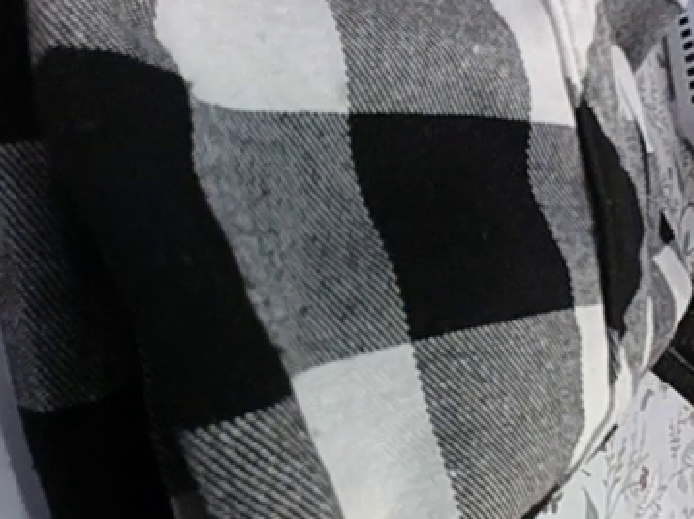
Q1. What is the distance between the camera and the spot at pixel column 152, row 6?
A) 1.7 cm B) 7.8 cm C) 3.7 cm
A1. B)

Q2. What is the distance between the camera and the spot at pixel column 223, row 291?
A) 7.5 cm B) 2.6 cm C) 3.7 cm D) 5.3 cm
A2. A)

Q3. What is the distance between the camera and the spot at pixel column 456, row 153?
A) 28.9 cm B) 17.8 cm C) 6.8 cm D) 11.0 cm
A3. D)

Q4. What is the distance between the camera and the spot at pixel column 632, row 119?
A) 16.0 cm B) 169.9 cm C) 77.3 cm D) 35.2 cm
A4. A)

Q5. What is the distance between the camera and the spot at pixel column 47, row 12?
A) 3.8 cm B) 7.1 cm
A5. B)

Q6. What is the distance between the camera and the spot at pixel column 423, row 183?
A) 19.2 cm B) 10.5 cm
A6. B)

